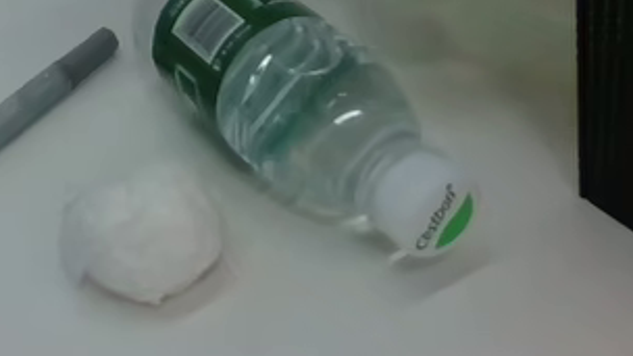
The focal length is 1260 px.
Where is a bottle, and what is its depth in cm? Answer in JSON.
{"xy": [296, 100], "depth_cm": 44.2}
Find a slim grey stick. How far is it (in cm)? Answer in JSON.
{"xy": [57, 82], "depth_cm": 54.5}
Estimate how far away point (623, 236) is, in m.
0.423
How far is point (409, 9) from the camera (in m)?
0.505
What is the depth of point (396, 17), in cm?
55.4
